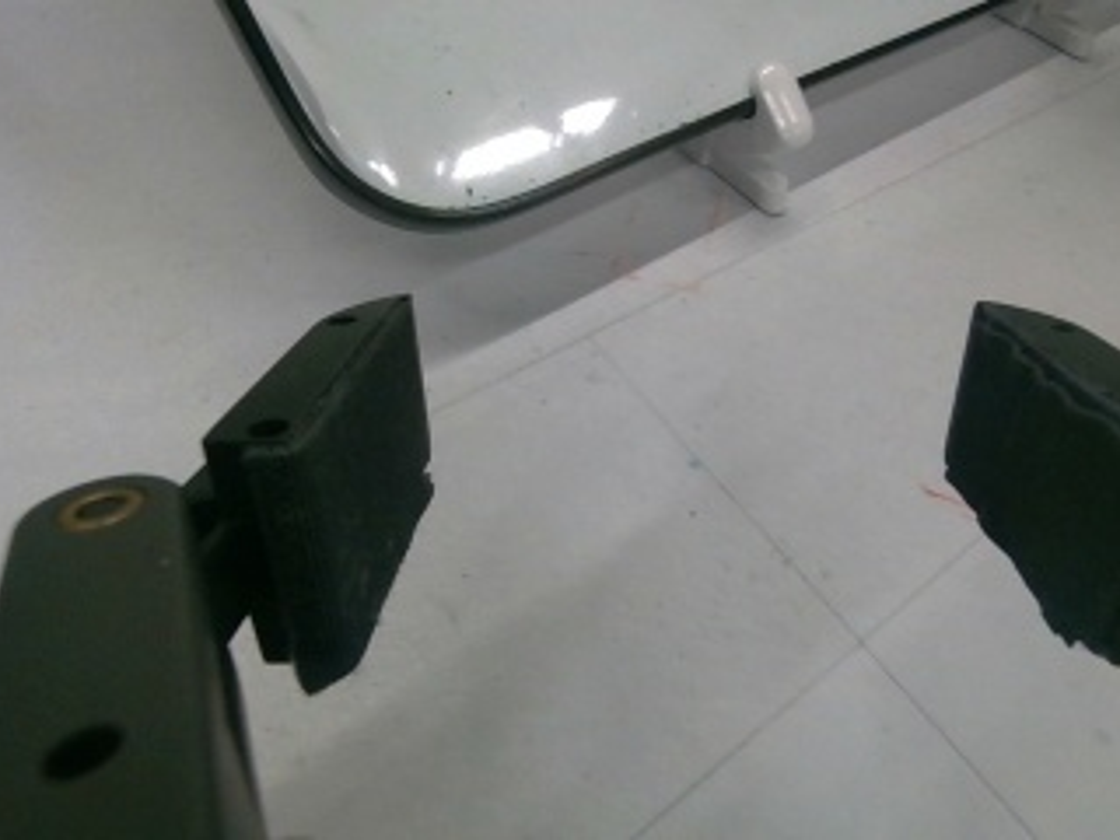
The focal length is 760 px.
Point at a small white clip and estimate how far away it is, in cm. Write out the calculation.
Pixel: (740, 148)
Endpoints: (728, 185), (805, 103)
Size in the image = √((805 − 728)² + (185 − 103)²) = 112 px
Actual size ≈ 3.2 cm
Distance from the camera = focal length × actual size / size in the image = 760 × 3.2 / 112 = 21.7 cm
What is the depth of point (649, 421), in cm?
17.4
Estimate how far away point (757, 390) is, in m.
0.183
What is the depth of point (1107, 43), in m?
0.304
